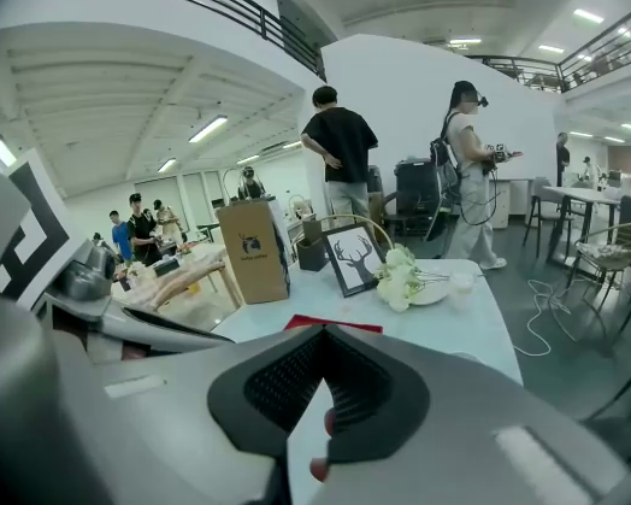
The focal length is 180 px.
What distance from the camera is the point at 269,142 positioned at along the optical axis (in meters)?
4.601

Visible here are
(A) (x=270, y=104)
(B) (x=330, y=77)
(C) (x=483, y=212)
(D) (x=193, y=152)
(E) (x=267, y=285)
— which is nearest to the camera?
(E) (x=267, y=285)

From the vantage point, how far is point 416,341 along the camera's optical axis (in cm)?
28.0

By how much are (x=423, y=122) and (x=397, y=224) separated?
1676 mm

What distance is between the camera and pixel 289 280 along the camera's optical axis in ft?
1.901

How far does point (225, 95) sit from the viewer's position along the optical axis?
2113 mm

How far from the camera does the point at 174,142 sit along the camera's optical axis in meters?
3.134

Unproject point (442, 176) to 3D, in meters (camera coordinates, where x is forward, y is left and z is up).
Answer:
(1.088, -0.931, 0.550)

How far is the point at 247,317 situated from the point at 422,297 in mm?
418

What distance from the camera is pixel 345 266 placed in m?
0.482

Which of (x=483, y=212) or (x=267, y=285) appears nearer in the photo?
(x=267, y=285)

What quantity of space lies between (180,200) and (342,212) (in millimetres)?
5832

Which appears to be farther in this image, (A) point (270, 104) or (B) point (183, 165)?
(B) point (183, 165)

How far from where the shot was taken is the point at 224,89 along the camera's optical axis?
194.5 centimetres

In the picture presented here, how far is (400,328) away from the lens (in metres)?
0.319

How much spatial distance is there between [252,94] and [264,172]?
9.829 ft

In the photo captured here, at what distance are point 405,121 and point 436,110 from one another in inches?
20.30

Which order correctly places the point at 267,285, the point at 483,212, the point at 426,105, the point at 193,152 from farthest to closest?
1. the point at 193,152
2. the point at 426,105
3. the point at 483,212
4. the point at 267,285

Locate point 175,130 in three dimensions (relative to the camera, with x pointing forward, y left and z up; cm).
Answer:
(264.1, 279.3, 229.3)

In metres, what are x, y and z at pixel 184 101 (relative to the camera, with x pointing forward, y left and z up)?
(1.879, 1.999, 2.172)

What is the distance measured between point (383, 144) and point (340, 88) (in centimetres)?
135.5

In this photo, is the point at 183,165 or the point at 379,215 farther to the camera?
the point at 183,165

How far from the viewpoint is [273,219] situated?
1.395ft
